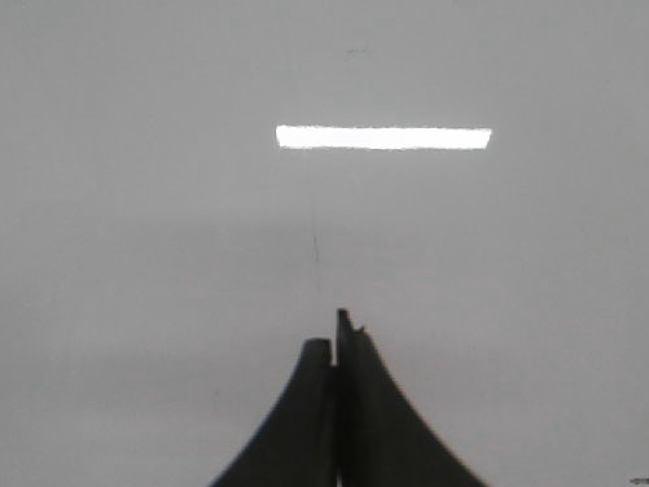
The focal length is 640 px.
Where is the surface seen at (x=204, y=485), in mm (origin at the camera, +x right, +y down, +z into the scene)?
(-57, 113, 309)

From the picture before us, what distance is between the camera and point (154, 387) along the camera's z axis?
12.05 inches

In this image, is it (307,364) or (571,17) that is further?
(571,17)

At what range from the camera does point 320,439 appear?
8.1 centimetres

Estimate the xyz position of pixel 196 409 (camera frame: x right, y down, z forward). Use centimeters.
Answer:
(-6.0, 7.8, 30.6)

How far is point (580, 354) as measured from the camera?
11.90 inches

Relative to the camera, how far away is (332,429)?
86mm

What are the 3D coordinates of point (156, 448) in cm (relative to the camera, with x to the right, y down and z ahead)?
(-7.9, 9.6, 30.6)

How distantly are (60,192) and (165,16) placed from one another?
9.9 centimetres

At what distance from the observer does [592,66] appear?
30.0 cm

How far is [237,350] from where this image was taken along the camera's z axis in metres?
0.305

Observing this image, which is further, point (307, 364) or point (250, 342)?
point (250, 342)

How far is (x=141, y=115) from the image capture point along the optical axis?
306mm

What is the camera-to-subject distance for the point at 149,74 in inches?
12.05

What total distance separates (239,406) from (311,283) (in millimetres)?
67

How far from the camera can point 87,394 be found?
0.307 meters

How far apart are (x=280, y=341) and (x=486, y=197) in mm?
119

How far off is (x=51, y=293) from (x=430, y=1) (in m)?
0.228

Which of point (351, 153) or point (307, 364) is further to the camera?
point (351, 153)

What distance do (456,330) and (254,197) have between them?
115 millimetres

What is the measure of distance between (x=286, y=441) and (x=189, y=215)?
0.773 feet
